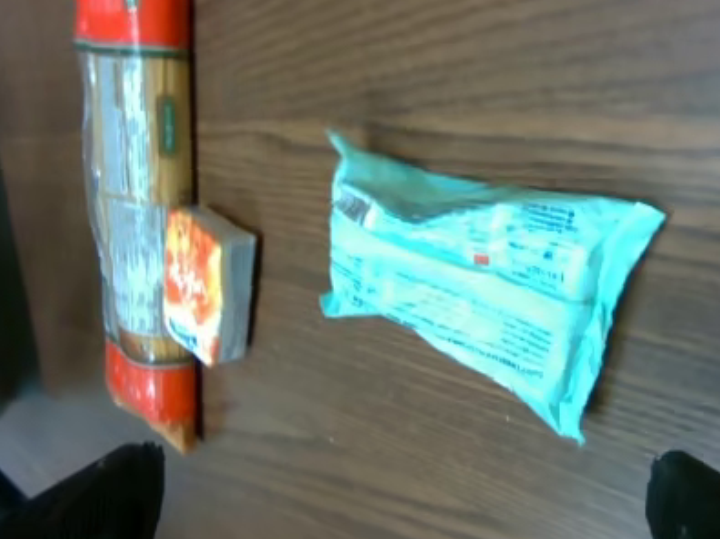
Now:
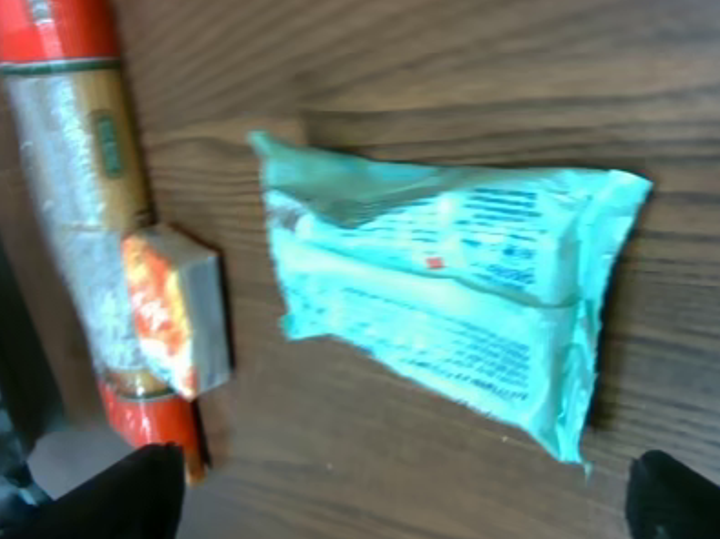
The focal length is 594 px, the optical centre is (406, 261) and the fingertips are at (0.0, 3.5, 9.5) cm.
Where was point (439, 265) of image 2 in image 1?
[485, 262]
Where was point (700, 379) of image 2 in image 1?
[680, 374]
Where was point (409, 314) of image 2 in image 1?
[451, 299]
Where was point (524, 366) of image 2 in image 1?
[545, 349]
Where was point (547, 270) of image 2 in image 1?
[577, 273]
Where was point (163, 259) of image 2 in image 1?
[208, 235]
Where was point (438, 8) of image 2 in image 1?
[508, 58]
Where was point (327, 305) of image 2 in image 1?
[377, 286]
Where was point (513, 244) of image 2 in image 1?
[551, 250]
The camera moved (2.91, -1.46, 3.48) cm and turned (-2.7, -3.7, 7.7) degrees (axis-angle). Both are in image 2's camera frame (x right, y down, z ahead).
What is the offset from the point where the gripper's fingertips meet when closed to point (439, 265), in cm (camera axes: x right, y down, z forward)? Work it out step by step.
In image 1: (485, 262)
Lens distortion: small
Without the rotation = (485, 262) rotated by (2.7, 3.7, -7.7) degrees = (522, 221)
Disparity in x = 522 − 439 = 83 px
Pixels from centre = 522 − 406 = 116 px
Depth = (focal length × move right − pixels from centre × move ahead) ÷ disparity = (594 × 2.91 − 116 × 3.48) ÷ 83 = (1728.54 − 403.68) ÷ 83 = 1324.86 ÷ 83 = 16.0 cm
Right of the camera = (x − centre x) × depth ÷ focal length = (439 − 406) × 16.0 ÷ 594 = 0.9 cm
Down from the camera = (y − centre y) × depth ÷ focal length = (265 − 261) × 16.0 ÷ 594 = 0.1 cm
Offset = (right, down, depth) − fingertips = (0.9, 0.1, 16.0) − (0.0, 3.5, 9.5) = (0.9, -3.4, 6.5) cm
Between the fingers? no
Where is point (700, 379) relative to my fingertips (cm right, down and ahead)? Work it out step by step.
In image 1: (680, 374)
Lens distortion: small
Without the rotation = (680, 374) rotated by (2.7, 3.7, -7.7) degrees = (737, 307)
Disparity in y = 307 − 379 = -72 px
Pixels from centre = 307 − 261 = 46 px
Depth = (focal length × move down − pixels from centre × move ahead) ÷ disparity = (594 × (-1.46) − 46 × 3.48) ÷ (-72) = (-867.24 − 160.08) ÷ (-72) = -1027.32 ÷ (-72) = 14.3 cm
Right of the camera = (x − centre x) × depth ÷ focal length = (700 − 406) × 14.3 ÷ 594 = 7.1 cm
Down from the camera = (y − centre y) × depth ÷ focal length = (379 − 261) × 14.3 ÷ 594 = 2.8 cm
Offset = (right, down, depth) − fingertips = (7.1, 2.8, 14.3) − (0.0, 3.5, 9.5) = (7.1, -0.7, 4.8) cm
Between the fingers? no
